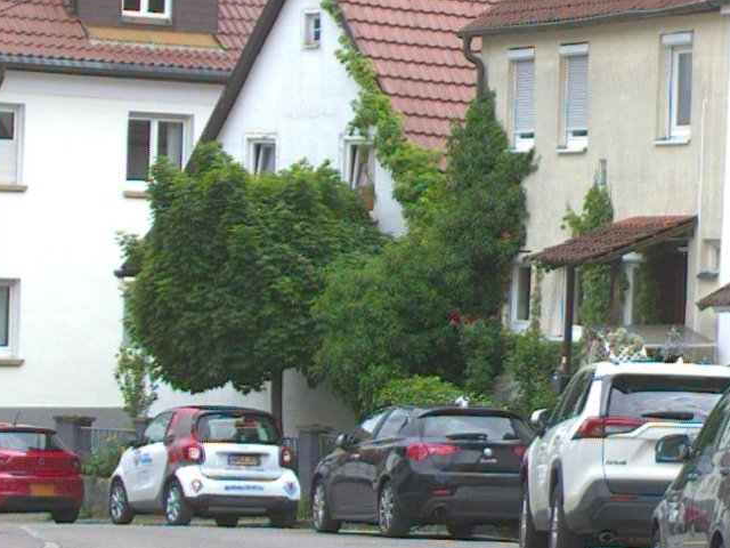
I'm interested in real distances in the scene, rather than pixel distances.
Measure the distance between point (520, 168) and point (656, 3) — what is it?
426 centimetres

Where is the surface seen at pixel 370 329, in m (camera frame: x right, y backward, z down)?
(0.07, -52.39, 0.74)

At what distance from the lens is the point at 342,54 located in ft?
191

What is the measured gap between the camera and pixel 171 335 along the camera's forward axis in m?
56.5

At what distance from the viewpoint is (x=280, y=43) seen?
6804 centimetres

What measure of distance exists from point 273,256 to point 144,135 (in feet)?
38.6

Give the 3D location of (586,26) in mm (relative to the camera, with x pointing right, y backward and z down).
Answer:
(2820, -49715, -3110)

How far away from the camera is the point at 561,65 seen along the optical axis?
51.4 m

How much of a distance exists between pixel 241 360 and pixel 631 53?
885 cm

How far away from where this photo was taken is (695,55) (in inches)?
1870

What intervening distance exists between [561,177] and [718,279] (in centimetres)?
471

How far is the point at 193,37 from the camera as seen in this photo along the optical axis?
66.9m

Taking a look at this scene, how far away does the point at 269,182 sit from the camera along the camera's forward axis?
54.5 meters

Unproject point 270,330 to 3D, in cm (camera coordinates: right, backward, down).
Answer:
(-131, -5458, 78)

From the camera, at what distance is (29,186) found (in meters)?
64.3

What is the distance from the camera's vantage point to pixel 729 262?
46.4 metres

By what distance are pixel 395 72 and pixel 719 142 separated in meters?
10.8

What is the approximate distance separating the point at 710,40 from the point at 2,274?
20161 mm
